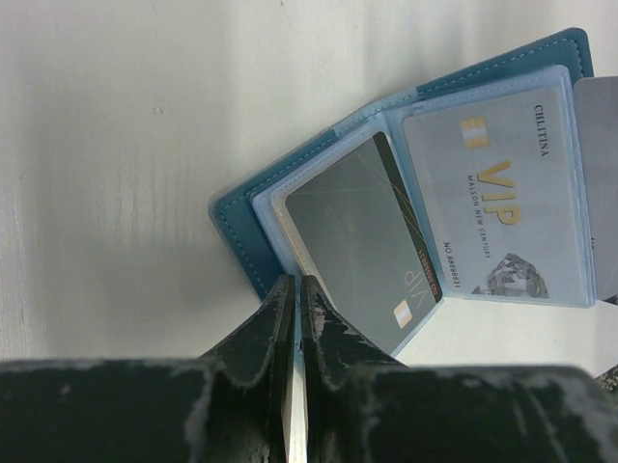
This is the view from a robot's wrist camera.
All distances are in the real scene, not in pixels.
What's the as-the-crow-flies distance from the spot at (x=528, y=167) to the spot at (x=148, y=158)? No need to be exact. Answer: Looks like 12 centimetres.
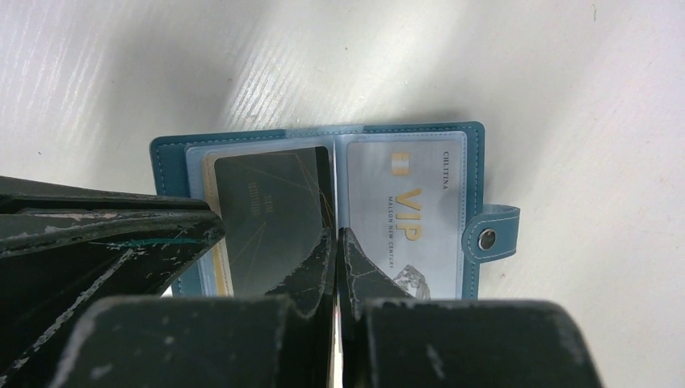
What's the as-the-crow-flies distance from the spot at (x=142, y=76) to the spot at (x=365, y=108)? No need to be exact. Answer: Looks like 11 centimetres.
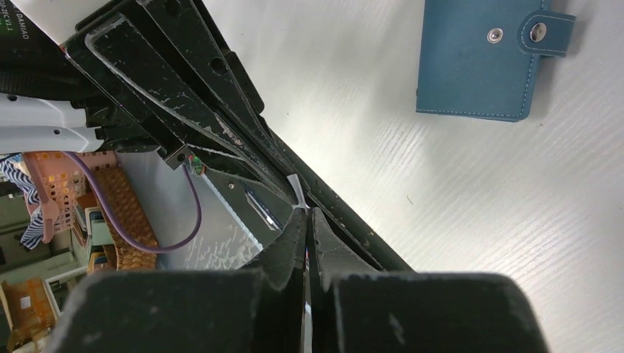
What's the as-the-crow-flies distance from the spot at (x=62, y=38) to the spot at (x=120, y=261)? No need to be exact. Answer: Looks like 60 centimetres.
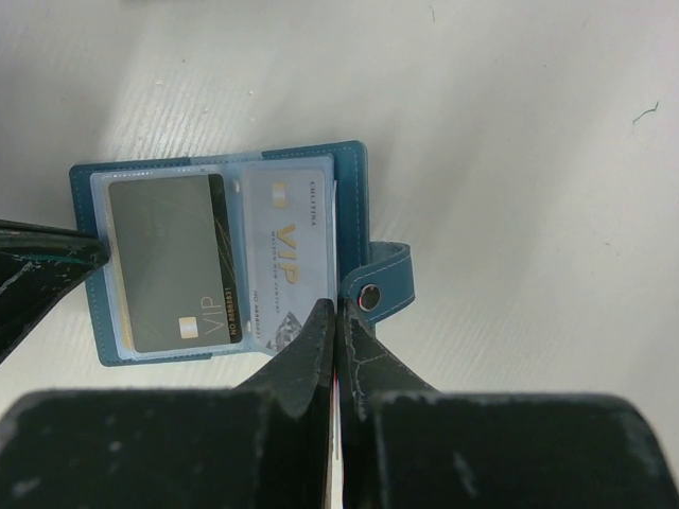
What's the as-the-crow-flies distance from the spot at (x=500, y=316) to the spot at (x=94, y=121)? No need to be exact. Answer: Looks like 23 centimetres.
